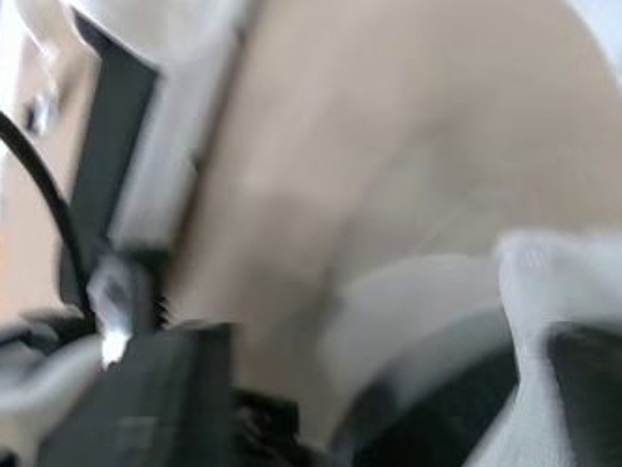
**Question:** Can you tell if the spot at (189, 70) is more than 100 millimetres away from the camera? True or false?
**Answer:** true

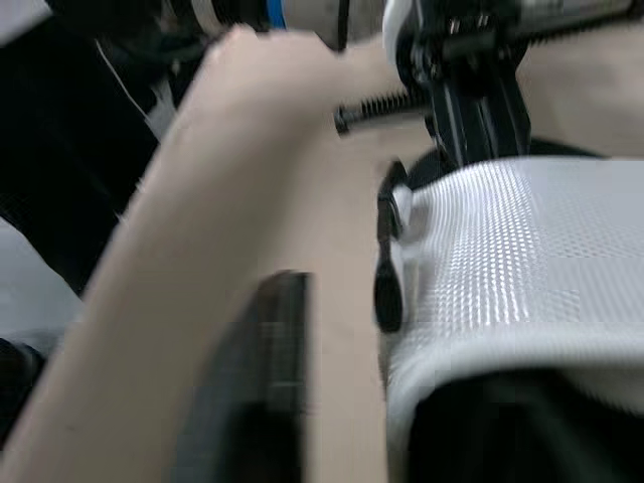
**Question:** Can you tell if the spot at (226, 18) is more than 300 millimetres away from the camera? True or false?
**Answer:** false

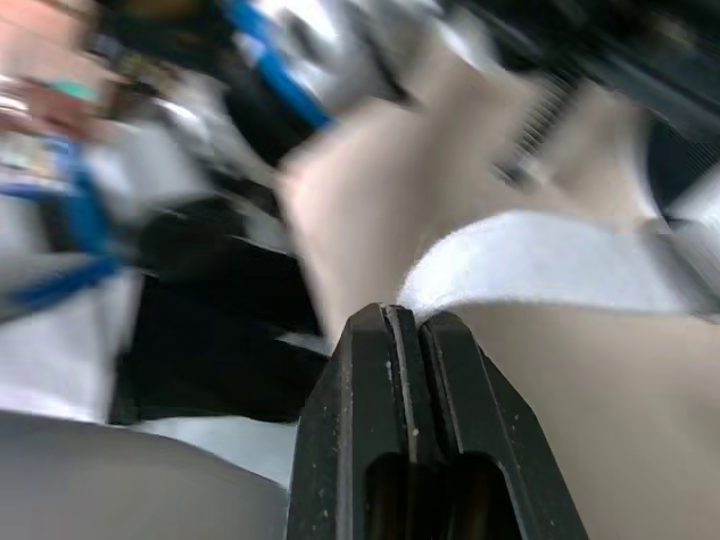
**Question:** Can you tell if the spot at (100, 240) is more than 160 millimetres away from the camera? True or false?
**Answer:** true

